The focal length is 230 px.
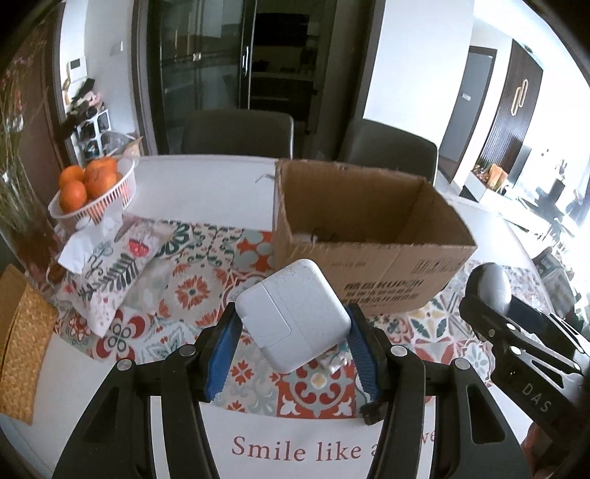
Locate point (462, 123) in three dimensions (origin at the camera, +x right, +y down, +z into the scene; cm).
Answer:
(263.8, -197.7, 235.9)

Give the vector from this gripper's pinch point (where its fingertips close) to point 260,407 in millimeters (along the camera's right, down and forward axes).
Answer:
(-36, 145, 83)

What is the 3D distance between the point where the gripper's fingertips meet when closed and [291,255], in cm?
6.4

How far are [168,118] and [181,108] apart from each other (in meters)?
0.148

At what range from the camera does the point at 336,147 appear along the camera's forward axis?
5.155 feet

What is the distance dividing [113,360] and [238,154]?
2.018 ft

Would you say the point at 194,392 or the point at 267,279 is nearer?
the point at 194,392

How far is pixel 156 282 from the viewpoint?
1.004ft

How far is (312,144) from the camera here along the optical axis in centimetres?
158.3

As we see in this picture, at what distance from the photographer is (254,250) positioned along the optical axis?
37.1 cm

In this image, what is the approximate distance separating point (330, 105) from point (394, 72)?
528 millimetres

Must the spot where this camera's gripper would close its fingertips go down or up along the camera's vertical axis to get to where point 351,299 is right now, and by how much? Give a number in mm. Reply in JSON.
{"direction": "down", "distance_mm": 22}

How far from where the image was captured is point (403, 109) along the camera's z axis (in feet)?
3.582

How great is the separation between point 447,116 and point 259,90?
8.373 feet

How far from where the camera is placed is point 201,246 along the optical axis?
1.196 feet

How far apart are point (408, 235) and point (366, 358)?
0.333 meters

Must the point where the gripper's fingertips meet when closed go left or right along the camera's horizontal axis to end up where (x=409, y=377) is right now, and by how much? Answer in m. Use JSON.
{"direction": "right", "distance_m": 0.040}

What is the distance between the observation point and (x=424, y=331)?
293 mm

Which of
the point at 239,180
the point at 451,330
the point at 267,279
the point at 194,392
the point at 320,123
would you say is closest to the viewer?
the point at 194,392

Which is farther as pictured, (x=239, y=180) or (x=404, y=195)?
(x=239, y=180)

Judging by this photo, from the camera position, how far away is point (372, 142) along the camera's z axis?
0.709 metres

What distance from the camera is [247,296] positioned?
0.334 ft

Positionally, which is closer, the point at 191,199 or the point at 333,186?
the point at 333,186

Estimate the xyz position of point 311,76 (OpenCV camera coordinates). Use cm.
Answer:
(25.4, -239.1, 242.2)

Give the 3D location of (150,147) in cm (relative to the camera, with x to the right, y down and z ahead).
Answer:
(-111.0, -81.0, 138.6)

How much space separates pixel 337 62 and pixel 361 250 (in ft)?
5.058

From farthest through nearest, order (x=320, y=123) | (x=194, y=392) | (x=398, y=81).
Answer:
(x=320, y=123) → (x=398, y=81) → (x=194, y=392)
